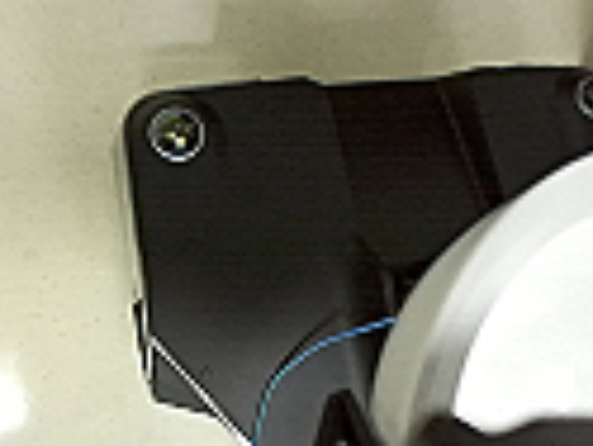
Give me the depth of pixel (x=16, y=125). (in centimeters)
67.5
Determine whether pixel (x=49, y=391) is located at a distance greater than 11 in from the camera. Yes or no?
yes
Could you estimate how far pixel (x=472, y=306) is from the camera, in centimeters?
17.8
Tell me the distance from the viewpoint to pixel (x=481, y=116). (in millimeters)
533
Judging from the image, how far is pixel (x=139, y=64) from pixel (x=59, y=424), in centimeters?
58.3
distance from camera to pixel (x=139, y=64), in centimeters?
72.2
